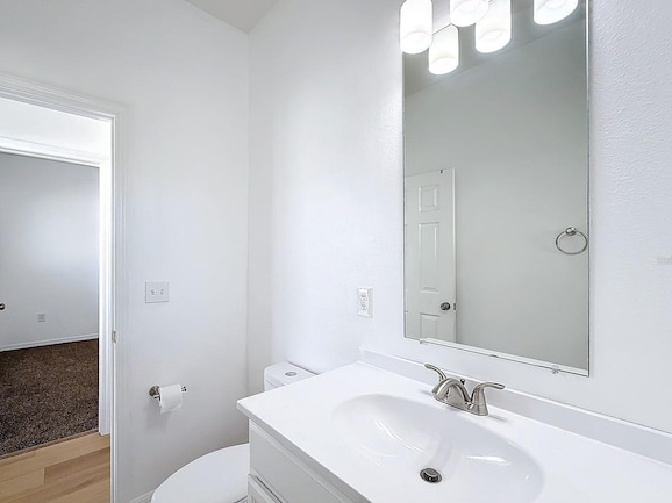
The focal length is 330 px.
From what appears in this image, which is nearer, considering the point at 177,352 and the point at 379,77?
the point at 379,77

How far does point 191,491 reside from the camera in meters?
1.18

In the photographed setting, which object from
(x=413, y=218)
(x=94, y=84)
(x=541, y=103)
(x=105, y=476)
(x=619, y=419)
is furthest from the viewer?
(x=105, y=476)

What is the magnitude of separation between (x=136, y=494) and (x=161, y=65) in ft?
7.11

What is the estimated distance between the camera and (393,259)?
1.23m

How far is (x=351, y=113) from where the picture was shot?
1394 mm

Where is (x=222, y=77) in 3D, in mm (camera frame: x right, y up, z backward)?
(-662, 1011, -1924)

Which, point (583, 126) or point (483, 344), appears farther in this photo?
point (483, 344)

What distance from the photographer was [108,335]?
7.35 ft

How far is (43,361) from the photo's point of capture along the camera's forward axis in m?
3.77

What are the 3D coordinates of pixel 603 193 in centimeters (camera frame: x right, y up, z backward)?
(63, 13, -79)

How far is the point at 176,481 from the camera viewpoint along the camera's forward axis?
1236 millimetres

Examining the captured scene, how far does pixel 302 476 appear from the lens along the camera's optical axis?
0.73 m

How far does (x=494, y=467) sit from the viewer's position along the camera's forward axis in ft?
2.47

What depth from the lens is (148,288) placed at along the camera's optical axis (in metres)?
1.63

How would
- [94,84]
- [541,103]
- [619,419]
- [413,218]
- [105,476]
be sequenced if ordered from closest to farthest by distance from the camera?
[619,419]
[541,103]
[413,218]
[94,84]
[105,476]

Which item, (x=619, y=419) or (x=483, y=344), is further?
(x=483, y=344)

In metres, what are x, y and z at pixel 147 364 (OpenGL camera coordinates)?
(-0.95, -0.57, -1.62)

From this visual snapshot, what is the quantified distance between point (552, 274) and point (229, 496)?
1293 mm

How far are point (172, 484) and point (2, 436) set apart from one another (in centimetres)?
199

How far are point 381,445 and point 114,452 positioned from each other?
1412mm

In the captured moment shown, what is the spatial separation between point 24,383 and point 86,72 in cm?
327

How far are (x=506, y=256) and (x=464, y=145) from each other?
386 mm
